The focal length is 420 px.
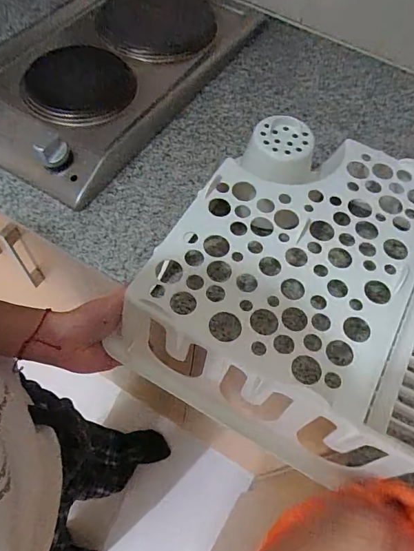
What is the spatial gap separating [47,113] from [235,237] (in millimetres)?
356

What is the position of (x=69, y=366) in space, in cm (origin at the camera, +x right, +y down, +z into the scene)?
(-13.7, 9.1, 41.2)

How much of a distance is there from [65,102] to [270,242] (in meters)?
0.39

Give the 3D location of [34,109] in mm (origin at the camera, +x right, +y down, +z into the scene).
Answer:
(-238, -228, 574)

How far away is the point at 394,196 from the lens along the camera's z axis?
1.438 ft

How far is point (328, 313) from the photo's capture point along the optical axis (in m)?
0.36

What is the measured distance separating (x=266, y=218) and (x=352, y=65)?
45.9cm

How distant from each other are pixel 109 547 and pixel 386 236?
107.5cm

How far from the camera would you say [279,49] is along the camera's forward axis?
2.351 feet

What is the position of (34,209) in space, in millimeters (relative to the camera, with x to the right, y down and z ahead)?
(-218, -83, 526)

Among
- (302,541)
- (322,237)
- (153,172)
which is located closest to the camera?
(302,541)

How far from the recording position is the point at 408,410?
0.34 meters

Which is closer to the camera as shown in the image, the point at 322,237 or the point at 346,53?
the point at 322,237

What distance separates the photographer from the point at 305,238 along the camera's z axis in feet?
1.32

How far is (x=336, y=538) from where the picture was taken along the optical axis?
0.30 meters

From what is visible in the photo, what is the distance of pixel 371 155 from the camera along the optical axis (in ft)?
1.51

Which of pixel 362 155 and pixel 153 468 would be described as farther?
pixel 153 468

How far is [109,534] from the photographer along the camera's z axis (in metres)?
1.08

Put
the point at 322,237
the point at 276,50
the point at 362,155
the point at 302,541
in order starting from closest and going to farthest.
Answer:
the point at 302,541, the point at 322,237, the point at 362,155, the point at 276,50

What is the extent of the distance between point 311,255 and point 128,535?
1035mm

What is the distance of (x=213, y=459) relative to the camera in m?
1.19

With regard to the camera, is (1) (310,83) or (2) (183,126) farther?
(1) (310,83)

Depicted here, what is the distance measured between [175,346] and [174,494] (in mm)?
954
